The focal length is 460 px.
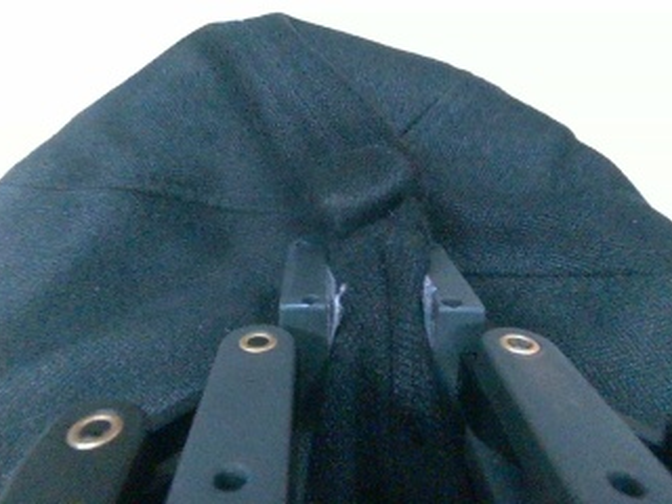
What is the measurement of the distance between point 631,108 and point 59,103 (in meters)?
0.233

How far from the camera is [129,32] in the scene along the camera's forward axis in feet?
0.646

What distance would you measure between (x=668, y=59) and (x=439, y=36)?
0.318ft

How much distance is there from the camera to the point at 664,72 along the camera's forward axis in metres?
0.197

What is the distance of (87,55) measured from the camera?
0.627 ft

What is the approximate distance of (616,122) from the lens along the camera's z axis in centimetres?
18.6

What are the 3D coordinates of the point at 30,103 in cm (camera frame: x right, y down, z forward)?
(-12.5, -6.1, 18.0)

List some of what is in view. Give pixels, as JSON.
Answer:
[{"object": "top button", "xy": [360, 190]}, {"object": "cap", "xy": [187, 179]}]

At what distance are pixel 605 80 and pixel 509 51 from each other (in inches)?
1.62

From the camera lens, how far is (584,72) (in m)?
0.195

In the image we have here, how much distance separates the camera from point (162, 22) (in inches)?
7.87

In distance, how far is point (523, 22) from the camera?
20.5cm

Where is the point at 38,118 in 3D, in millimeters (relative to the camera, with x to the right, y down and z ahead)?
(-120, -54, 178)

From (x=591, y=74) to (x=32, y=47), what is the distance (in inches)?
9.43

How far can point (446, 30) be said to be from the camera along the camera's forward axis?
203 mm
